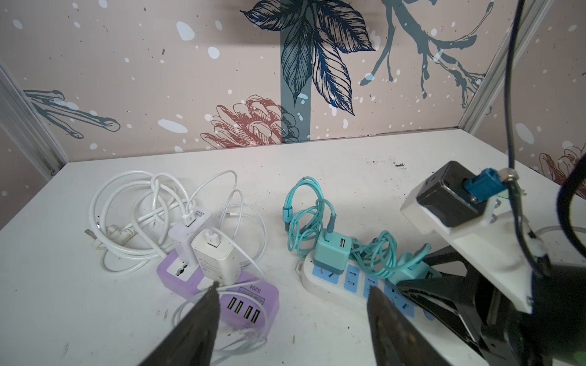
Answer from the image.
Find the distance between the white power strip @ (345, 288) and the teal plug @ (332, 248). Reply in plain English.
The 3D distance between the white power strip @ (345, 288) and the teal plug @ (332, 248) comes to 5.5 cm.
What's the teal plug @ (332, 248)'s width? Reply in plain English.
The width of the teal plug @ (332, 248) is 4.0 cm.
